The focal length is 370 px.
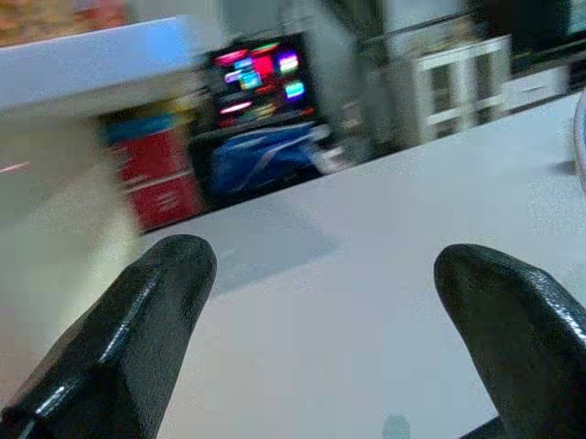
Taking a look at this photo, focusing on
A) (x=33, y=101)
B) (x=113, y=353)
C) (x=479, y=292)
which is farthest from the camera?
(x=33, y=101)

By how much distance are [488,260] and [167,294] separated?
69 millimetres

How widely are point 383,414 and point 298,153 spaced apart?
73.3 cm

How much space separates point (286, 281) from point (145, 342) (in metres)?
0.42

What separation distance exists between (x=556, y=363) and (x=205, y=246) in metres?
0.08

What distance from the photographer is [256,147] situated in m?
0.93

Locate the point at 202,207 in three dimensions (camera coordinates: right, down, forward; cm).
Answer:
(-22.9, -3.1, 92.1)

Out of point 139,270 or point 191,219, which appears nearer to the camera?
point 139,270

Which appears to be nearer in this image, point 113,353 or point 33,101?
point 113,353

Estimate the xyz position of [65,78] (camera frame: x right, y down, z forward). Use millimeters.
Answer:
(-162, -100, 261)

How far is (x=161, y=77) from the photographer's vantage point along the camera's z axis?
0.30 m

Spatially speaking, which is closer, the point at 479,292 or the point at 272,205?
the point at 479,292

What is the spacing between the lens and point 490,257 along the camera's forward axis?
0.270ft

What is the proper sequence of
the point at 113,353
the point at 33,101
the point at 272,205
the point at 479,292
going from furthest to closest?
the point at 272,205, the point at 33,101, the point at 479,292, the point at 113,353

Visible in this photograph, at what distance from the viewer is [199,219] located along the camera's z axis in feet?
2.73

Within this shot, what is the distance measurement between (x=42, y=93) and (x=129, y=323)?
0.27m

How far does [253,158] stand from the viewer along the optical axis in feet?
3.04

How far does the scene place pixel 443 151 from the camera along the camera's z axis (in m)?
0.85

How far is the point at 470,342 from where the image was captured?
90mm

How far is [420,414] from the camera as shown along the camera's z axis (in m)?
0.27

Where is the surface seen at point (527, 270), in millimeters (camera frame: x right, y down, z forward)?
(46, 10, 74)

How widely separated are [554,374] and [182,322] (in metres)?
0.07

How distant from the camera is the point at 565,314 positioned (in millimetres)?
63
